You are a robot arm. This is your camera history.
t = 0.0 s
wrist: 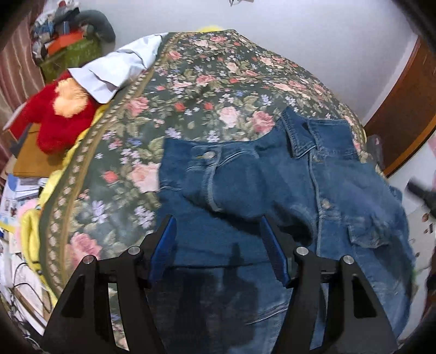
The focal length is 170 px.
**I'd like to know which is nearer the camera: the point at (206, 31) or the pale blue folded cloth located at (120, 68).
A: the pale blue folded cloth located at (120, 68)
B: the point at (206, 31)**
A

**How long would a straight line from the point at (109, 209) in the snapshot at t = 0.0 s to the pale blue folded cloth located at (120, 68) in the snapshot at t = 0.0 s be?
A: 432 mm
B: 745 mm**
A

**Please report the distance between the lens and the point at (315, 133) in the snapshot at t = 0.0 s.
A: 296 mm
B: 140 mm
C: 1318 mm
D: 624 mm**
A

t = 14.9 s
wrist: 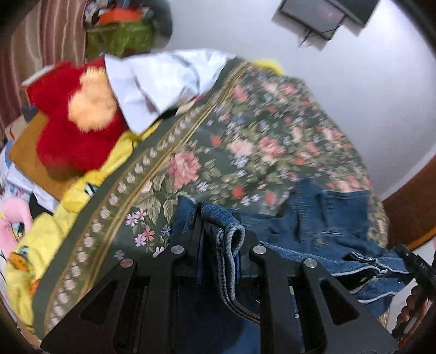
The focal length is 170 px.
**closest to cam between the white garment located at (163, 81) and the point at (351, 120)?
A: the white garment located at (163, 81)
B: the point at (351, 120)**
A

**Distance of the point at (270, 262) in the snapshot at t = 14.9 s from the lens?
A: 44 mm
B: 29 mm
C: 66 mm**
C

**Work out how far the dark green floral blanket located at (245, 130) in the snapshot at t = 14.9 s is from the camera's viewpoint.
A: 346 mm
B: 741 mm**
A

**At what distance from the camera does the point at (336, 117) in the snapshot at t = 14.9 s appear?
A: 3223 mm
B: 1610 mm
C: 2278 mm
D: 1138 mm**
D

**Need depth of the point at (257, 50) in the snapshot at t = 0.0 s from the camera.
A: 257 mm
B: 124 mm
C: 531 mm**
C

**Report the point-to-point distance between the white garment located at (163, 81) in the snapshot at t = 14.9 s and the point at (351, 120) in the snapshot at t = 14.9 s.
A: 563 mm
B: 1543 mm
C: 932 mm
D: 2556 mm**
B

